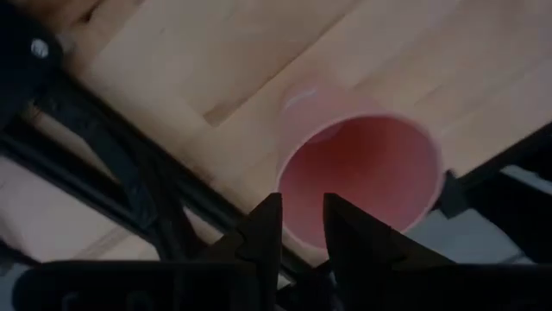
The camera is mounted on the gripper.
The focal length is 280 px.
Straight-line range from the fingertips to the small pink cup @ (362, 182): eight centimetres.
